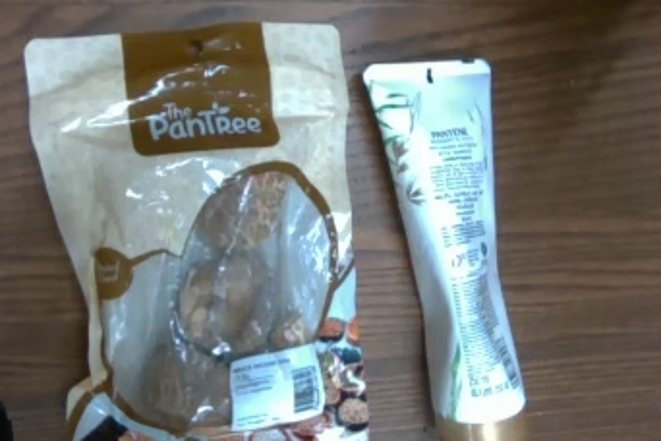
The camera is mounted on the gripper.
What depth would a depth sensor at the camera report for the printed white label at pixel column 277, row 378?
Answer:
0.315 meters.
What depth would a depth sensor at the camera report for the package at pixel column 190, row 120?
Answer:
0.296 meters.
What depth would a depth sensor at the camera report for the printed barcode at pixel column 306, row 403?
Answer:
0.320 meters.
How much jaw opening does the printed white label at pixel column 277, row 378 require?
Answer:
0.046 meters.
